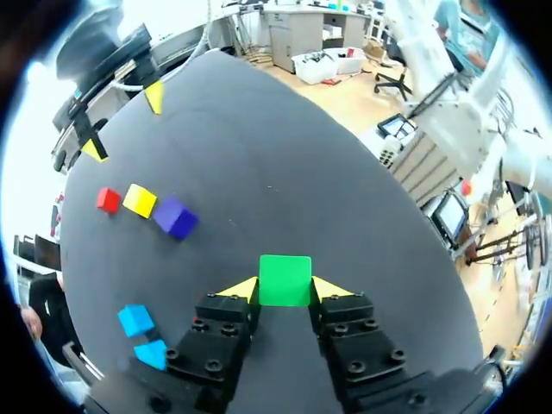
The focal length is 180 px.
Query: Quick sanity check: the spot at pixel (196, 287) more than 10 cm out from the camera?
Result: Yes
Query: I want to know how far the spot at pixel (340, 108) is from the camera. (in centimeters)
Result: 126.2 cm
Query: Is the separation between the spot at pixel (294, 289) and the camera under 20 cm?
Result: Yes
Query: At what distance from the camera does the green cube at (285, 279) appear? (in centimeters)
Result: 10.1 cm
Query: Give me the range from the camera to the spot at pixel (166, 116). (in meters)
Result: 0.252 m
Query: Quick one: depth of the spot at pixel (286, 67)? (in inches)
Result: 57.3 in
